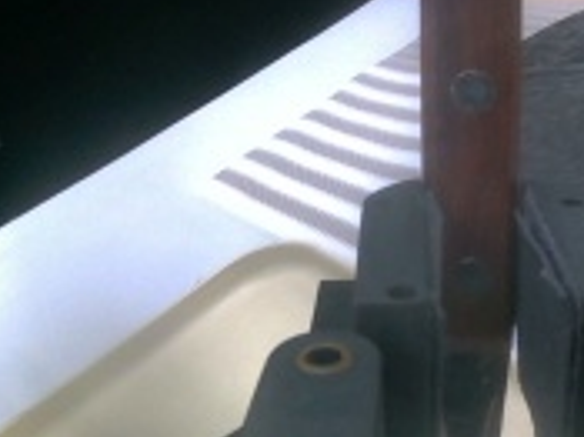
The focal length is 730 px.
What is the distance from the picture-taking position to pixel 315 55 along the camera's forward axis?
539mm

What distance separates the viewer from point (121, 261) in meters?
0.40

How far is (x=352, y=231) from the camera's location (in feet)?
1.12

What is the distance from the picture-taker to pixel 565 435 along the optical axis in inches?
2.97

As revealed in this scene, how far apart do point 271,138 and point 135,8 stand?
15.18 inches

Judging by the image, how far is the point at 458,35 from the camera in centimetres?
8.3

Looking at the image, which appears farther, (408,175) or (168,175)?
(168,175)

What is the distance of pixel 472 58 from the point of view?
0.273 feet

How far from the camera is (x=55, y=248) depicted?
1.472ft

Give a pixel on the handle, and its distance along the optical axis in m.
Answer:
[468,51], 0.083 m

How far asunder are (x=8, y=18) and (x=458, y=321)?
71.2 centimetres

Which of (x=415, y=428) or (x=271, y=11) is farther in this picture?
(x=271, y=11)

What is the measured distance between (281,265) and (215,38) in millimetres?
543

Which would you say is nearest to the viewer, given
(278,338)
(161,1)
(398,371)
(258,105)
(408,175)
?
(398,371)

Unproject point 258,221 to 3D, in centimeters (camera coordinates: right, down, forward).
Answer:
(-1.6, 0.2, 38.1)

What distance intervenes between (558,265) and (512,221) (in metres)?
0.01

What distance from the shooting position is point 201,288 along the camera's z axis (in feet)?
1.09

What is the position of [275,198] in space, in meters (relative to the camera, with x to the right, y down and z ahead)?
(-0.007, -0.011, 0.394)
